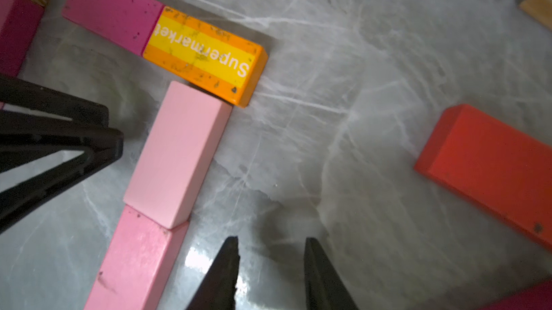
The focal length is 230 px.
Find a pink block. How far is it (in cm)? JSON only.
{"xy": [136, 266], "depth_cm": 10.5}
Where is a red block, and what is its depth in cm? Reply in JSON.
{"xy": [511, 178], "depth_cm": 8.3}
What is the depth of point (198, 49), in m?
0.111
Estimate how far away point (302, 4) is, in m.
0.120
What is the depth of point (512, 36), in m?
0.101
